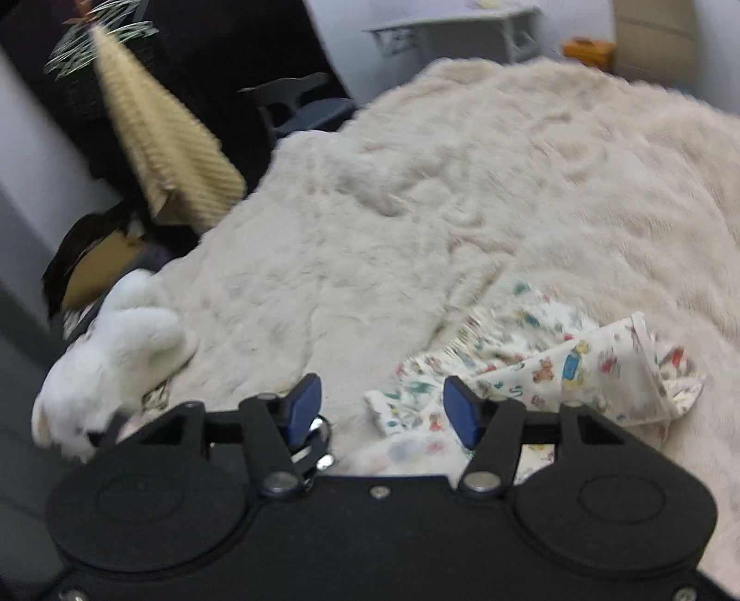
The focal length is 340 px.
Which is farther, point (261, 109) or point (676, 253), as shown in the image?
point (261, 109)

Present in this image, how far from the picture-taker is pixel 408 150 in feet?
2.31

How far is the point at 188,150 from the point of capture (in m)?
1.14

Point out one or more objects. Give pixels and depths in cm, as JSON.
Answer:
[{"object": "white plush toy", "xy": [116, 352], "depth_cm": 48.5}, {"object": "ribbed beige cloth", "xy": [162, 148], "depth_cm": 104.7}]

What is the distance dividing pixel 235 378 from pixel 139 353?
0.662 feet

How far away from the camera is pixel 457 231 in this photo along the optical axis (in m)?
0.56

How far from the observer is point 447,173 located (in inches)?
26.44

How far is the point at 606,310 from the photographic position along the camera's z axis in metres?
0.32

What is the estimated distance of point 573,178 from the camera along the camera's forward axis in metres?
0.57

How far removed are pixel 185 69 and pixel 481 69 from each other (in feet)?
4.06

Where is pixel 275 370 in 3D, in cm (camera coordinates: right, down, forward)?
(-17.3, 10.3, 53.0)

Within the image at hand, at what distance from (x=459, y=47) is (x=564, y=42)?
0.66 m

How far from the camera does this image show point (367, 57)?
208.2 centimetres

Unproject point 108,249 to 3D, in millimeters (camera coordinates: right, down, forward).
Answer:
(-1071, -220, 1018)

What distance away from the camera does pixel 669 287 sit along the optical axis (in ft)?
1.02

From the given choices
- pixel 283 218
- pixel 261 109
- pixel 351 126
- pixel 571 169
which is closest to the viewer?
pixel 571 169

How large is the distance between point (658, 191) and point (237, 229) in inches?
36.65

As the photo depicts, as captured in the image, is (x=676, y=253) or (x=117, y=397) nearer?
(x=676, y=253)
